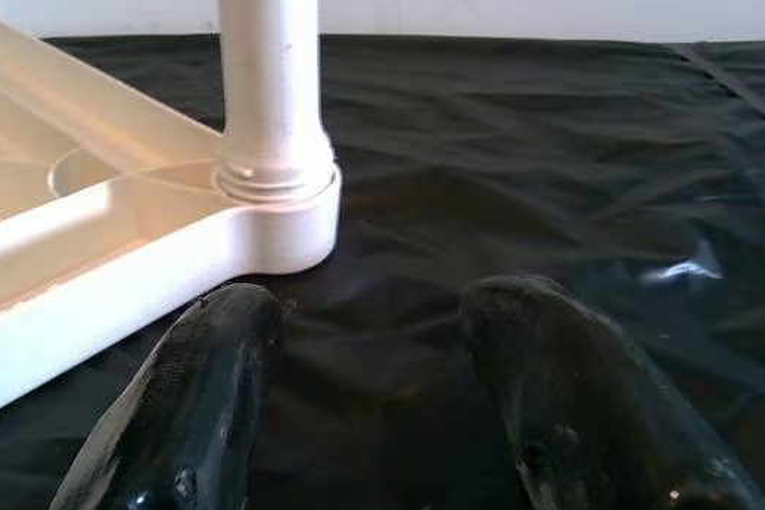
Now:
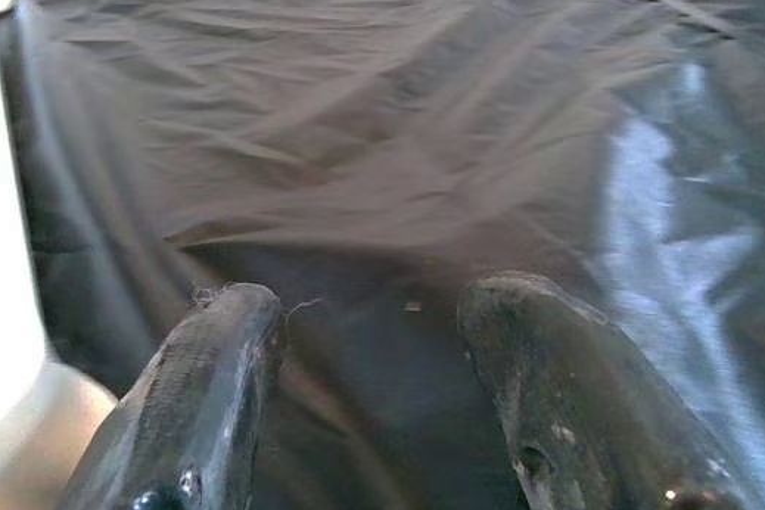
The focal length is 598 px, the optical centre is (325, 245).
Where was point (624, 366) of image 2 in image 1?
on the gripper
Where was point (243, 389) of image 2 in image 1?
on the gripper
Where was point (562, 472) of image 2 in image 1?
on the gripper
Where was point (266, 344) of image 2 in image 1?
on the gripper
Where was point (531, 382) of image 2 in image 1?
on the gripper
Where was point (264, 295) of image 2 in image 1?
on the gripper
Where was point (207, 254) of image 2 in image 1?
hidden
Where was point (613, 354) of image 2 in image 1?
on the gripper
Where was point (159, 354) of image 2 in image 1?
on the gripper
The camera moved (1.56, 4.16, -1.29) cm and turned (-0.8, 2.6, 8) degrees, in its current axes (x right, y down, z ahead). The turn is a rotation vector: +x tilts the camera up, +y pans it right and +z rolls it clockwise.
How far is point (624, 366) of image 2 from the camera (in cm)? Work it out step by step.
Match in image 1: it moves with the camera, so can't triangulate
Depth by eye ~ 6.6 cm
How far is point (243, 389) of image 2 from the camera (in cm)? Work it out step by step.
Match in image 1: it moves with the camera, so can't triangulate
Depth by eye ~ 7.0 cm
